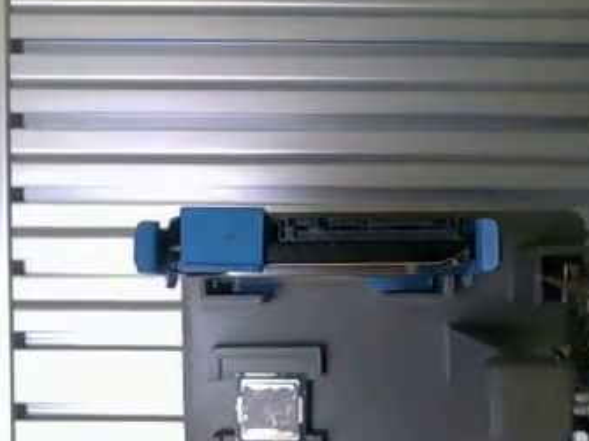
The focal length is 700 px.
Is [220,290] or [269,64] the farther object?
[269,64]

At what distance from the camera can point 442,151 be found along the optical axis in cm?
37.7

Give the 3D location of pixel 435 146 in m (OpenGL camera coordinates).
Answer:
(0.076, 0.039, -0.378)

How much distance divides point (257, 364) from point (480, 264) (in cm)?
17.6

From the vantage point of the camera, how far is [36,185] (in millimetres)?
389

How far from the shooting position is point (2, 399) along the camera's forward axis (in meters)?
0.380

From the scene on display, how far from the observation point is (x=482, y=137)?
0.377 meters

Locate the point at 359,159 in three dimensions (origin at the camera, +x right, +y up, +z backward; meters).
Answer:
(0.035, 0.033, -0.379)

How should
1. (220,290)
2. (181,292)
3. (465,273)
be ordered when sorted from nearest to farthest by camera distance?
(465,273) → (220,290) → (181,292)

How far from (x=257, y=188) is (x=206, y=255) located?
164 mm

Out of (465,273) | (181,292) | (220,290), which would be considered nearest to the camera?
(465,273)

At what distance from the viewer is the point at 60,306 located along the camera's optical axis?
383 mm

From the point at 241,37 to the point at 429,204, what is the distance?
135mm

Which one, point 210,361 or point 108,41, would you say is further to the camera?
point 108,41

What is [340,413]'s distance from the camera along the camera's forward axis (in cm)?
36.3

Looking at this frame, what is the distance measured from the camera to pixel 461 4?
0.382 meters

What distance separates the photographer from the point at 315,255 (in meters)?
0.223

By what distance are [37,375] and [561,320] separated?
11.27 inches

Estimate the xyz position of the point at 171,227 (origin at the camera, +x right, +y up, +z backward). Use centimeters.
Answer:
(-4.0, -0.3, -23.0)

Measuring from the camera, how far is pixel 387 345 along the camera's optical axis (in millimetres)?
364

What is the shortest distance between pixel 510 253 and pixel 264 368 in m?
0.144

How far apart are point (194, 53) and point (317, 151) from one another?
8.4 centimetres

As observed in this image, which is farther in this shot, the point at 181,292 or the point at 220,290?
the point at 181,292
